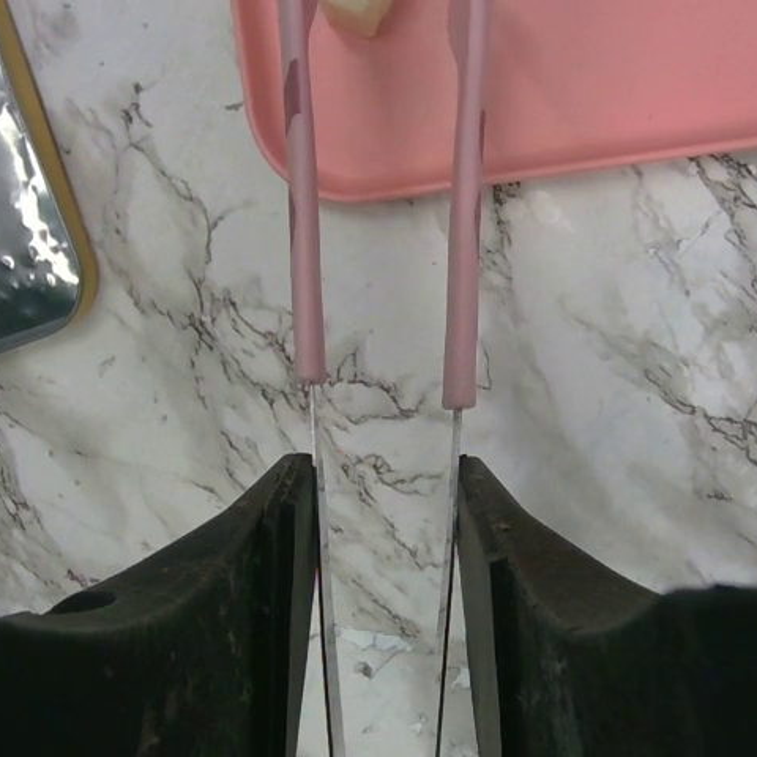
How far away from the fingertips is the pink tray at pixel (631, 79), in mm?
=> 145
